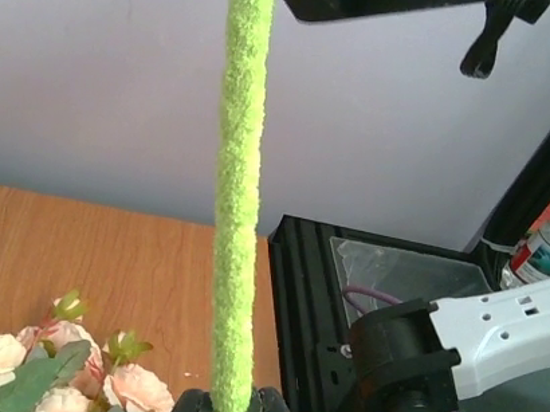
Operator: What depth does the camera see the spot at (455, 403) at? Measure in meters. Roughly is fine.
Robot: 0.40 meters
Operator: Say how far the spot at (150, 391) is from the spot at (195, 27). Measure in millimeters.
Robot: 372 millimeters
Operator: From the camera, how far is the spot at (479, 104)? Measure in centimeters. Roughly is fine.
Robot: 65 centimeters
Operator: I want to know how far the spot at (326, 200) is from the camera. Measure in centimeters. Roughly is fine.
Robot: 71 centimeters
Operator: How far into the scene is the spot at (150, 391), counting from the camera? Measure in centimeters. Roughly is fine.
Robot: 39 centimeters
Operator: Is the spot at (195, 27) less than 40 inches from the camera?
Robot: yep
